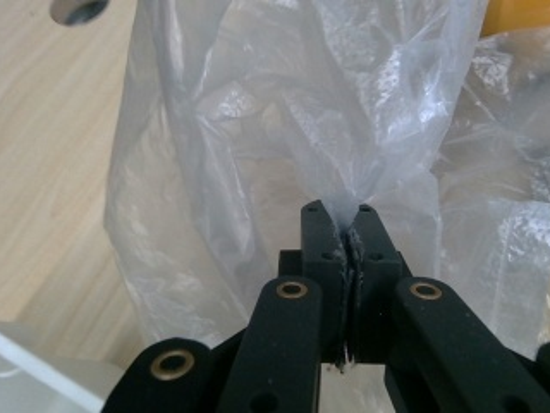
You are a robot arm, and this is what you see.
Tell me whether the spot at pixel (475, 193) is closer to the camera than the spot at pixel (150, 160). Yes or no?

yes

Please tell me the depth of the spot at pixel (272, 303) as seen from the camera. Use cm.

about 7.0cm

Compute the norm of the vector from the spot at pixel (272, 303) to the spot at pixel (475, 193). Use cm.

about 17.8cm

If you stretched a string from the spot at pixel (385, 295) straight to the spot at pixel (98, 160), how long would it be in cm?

about 23.2cm

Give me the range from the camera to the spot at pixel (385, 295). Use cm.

about 7.9cm

